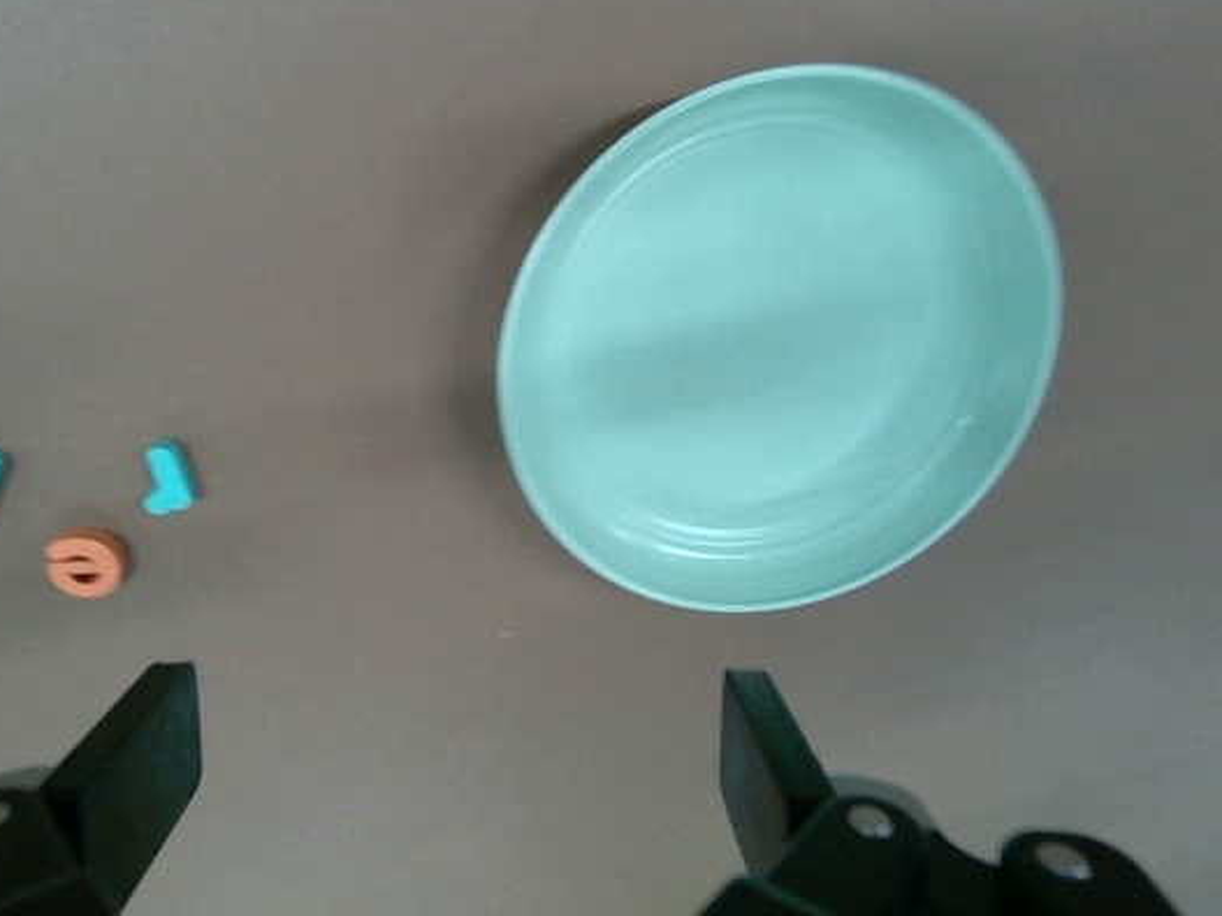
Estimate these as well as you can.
Operator: Before I do anything, I need to know how wide the green plate at column 787, row 307 is. Round it.
Robot: approx. 20 centimetres
Operator: Tell me the distance from the camera to the green plate at column 787, row 307. Round it.
Robot: approx. 32 centimetres
